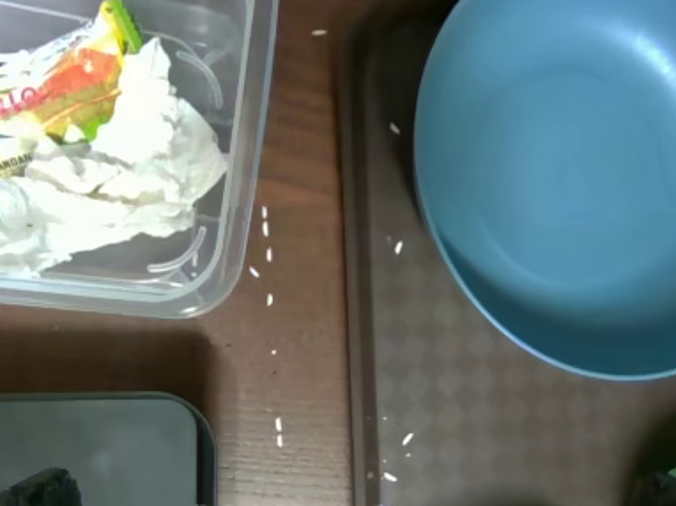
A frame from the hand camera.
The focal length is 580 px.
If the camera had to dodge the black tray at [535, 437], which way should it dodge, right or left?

left

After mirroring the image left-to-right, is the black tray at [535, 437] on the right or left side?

left

